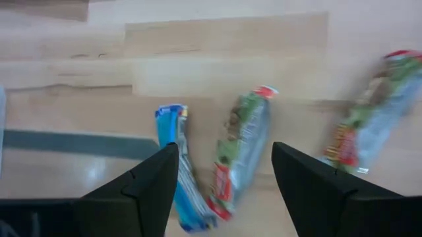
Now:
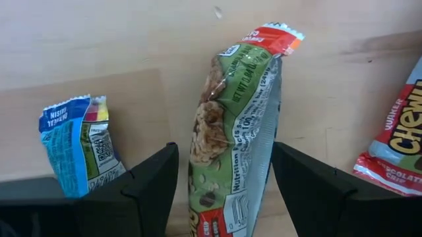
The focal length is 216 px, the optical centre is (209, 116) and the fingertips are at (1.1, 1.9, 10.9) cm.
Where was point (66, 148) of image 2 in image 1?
[167, 125]
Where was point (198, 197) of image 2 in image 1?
[218, 156]
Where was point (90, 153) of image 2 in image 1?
[177, 128]
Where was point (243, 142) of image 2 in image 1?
[245, 137]
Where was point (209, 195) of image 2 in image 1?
[224, 157]
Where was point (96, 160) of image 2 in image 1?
[178, 132]
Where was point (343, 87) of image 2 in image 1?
[309, 123]
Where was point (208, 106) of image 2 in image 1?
[232, 115]
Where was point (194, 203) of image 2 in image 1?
[216, 159]
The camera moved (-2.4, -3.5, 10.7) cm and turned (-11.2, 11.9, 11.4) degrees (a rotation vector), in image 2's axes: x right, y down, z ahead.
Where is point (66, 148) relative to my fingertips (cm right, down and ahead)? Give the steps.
Same point in image 1: (167, 125)
Lens distortion: small
Without the rotation = (167, 125) rotated by (11.2, -11.9, -11.4) degrees = (116, 95)
Disparity in y = 95 - 148 = -53 px
Pixels from centre = 95 - 116 = -21 px
Depth = (focal length * move down - pixels from centre * move ahead) / disparity = (216 * (-3.5) - (-21) * 10.7) / (-53) = (-756 - (-224.7)) / (-53) = -531.3 / (-53) = 10.0 cm
Right of the camera = (x - centre x) * depth / focal length = (66 - 209) * 10.0 / 216 = -6.6 cm
Down from the camera = (y - centre y) * depth / focal length = (148 - 116) * 10.0 / 216 = 1.5 cm
From the fingertips = (right, down, depth) - fingertips = (-6.6, 1.5, 10.0) - (1.1, 1.9, 10.9) = (-7.7, -0.4, -0.9) cm
Between the fingers? no
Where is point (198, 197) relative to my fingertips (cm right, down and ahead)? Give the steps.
Same point in image 1: (218, 156)
Lens distortion: small
Without the rotation = (218, 156) rotated by (11.2, -11.9, -11.4) degrees = (177, 116)
Disparity in y = 116 - 197 = -81 px
Pixels from centre = 116 - 116 = 0 px
Depth = (focal length * move down - pixels from centre * move ahead) / disparity = (216 * (-3.5) - 0 * 10.7) / (-81) = (-756 - 0) / (-81) = -756 / (-81) = 9.3 cm
Right of the camera = (x - centre x) * depth / focal length = (198 - 209) * 9.3 / 216 = -0.5 cm
Down from the camera = (y - centre y) * depth / focal length = (197 - 116) * 9.3 / 216 = 3.5 cm
From the fingertips = (right, down, depth) - fingertips = (-0.5, 3.5, 9.3) - (1.1, 1.9, 10.9) = (-1.6, 1.6, -1.6) cm
Between the fingers? maybe
